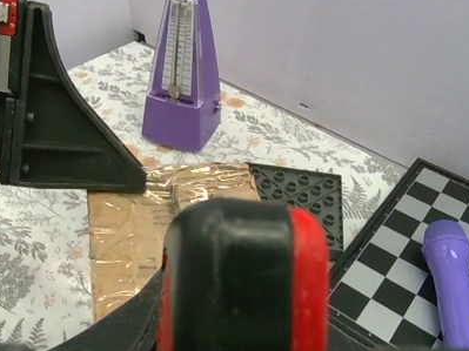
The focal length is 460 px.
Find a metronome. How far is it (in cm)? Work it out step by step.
Location: (183, 102)
Endpoints: (154, 62), (218, 74)
Size in the image = sqrt((218 - 154)^2 + (74 - 62)^2) = 65 px
Real size: about 9.1 cm
Depth = focal length * real size / size in the image = 460 * 9.1 / 65 = 64.4 cm
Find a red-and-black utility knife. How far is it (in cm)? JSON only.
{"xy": [243, 321], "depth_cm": 5.7}
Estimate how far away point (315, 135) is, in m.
0.70
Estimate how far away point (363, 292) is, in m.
0.48
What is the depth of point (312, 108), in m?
0.75
